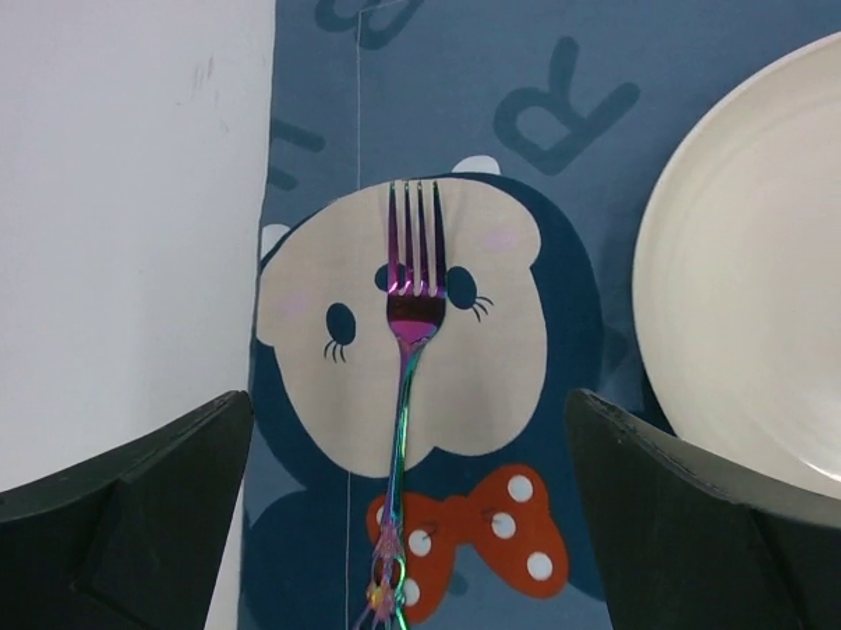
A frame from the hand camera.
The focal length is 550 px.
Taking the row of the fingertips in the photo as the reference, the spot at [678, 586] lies below it.
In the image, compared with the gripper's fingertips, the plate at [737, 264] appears higher.
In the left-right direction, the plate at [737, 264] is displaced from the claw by 5 in to the right.
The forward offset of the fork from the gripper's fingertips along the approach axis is 3 in.
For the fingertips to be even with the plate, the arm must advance 3 in.
